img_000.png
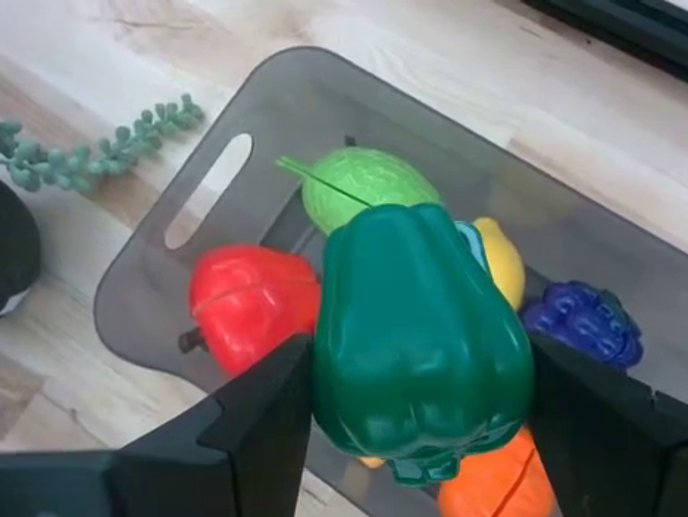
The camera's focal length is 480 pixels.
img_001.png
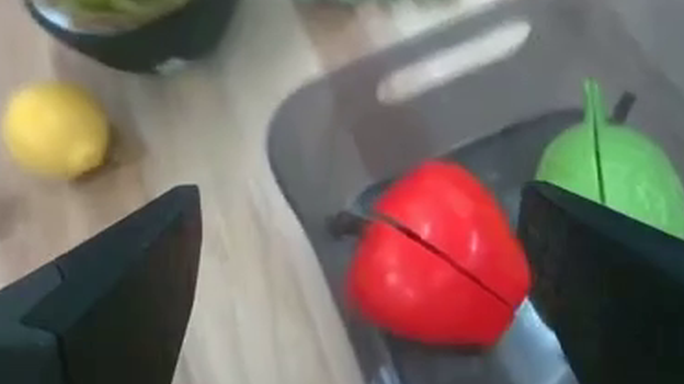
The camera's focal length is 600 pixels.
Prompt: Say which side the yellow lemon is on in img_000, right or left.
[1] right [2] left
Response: 1

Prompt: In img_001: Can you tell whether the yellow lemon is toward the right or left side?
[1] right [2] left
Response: 2

